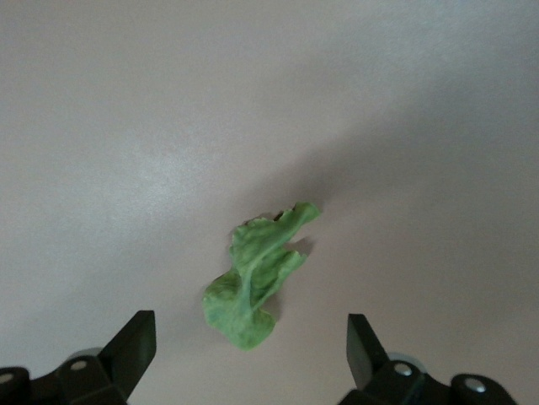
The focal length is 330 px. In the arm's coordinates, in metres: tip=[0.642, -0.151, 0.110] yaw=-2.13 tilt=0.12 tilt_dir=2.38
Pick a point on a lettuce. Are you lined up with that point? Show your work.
Lettuce: at (257, 278)
Spot straight below the gripper: (260, 267)
Gap right in the picture ≈ -0.002 m
Gap up in the picture ≈ -0.007 m
Picture right, in the arm's axes = (cos(yaw), sin(yaw)) = (cos(-2.13), sin(-2.13)) = (-0.531, -0.848)
Picture up, in the arm's axes = (-sin(yaw), cos(yaw)) = (0.848, -0.531)
Move = gap right × picture right + gap up × picture up = -0.002 × (-0.531, -0.848) + (-0.007) × (0.848, -0.531) = (-0.005, 0.005) m
New position = tip + move = (0.642, -0.151) + (-0.005, 0.005) = (0.637, -0.146) m
Distance to move = √((-0.005)² + 0.005²) = 0.007 m
Lined up (within 0.02 m)? 0.007 < 0.02, so yes
